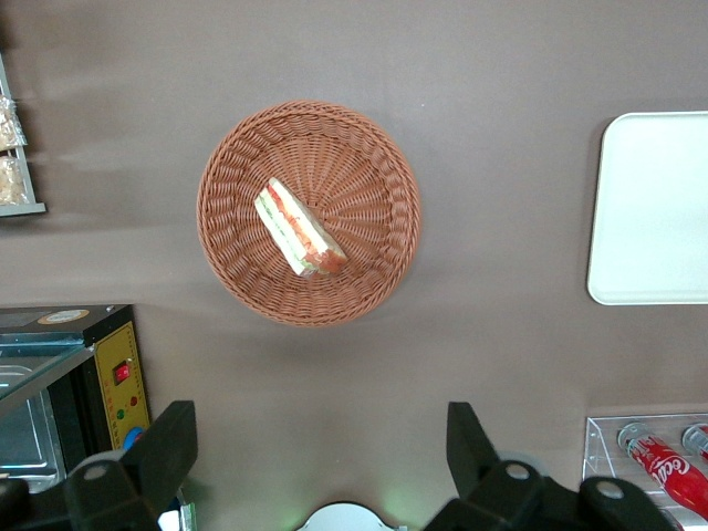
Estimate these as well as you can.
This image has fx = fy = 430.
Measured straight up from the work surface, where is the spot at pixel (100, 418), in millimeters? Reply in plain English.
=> Its height is 123 mm.
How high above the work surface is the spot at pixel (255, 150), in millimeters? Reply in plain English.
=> It's 16 mm up.
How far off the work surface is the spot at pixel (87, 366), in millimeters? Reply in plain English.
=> Its height is 127 mm.
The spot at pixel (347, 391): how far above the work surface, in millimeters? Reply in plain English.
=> It's 0 mm up.
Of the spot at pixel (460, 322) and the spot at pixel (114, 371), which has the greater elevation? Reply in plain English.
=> It's the spot at pixel (114, 371).
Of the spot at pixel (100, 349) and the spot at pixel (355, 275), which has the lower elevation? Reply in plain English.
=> The spot at pixel (355, 275) is lower.
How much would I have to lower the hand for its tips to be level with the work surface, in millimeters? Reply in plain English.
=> I'd estimate 466 mm.
